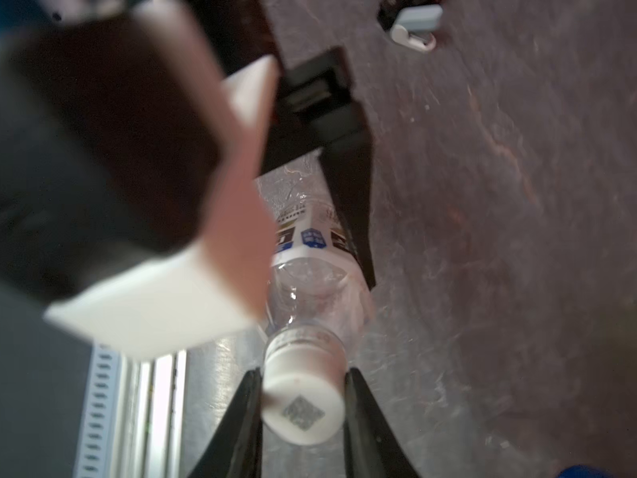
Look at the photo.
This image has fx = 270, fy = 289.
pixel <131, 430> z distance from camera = 0.329 m
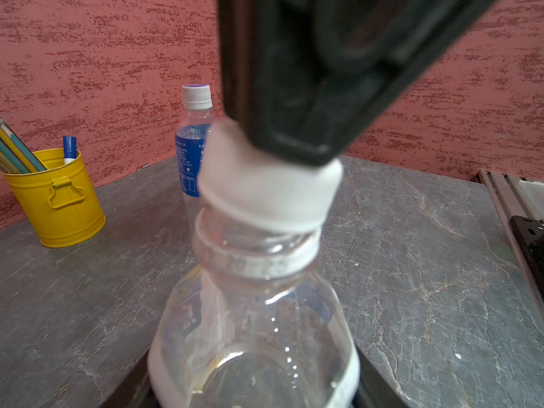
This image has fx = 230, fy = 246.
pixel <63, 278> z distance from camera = 0.278 m
